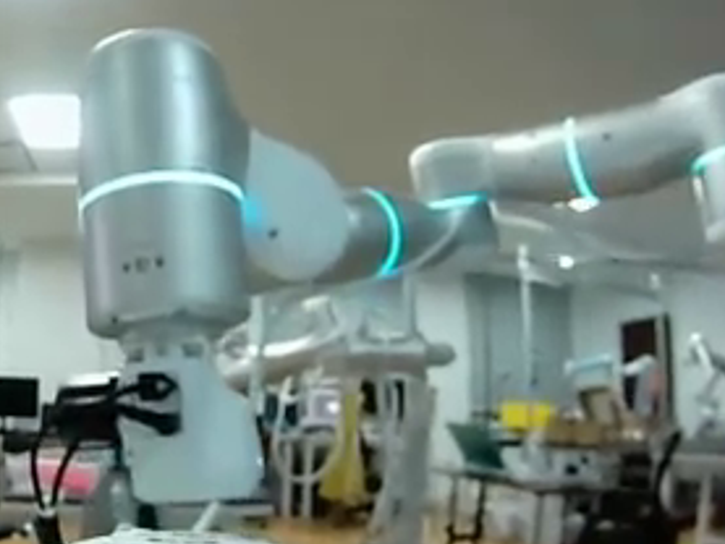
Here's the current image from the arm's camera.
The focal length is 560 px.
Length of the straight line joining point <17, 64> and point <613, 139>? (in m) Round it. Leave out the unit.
2.7

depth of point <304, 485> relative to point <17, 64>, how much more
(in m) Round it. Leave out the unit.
2.2

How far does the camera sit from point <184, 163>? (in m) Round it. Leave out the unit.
0.3

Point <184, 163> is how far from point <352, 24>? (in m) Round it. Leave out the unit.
2.4

